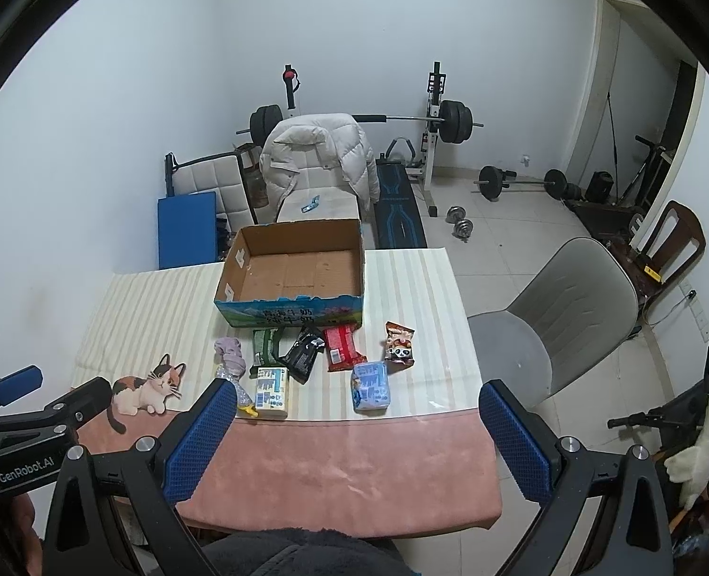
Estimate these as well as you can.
### How far away does the pale blue tissue pack at (370, 385) sit from the point where this was shot (meters)?
0.55 m.

### Determine whether the point at (401, 384) is positioned at a distance of less than 0.3 m from the camera. Reply YES or NO.
NO.

### Tell me the distance from the camera to the point at (284, 217). Measure in meters.
1.42 m.

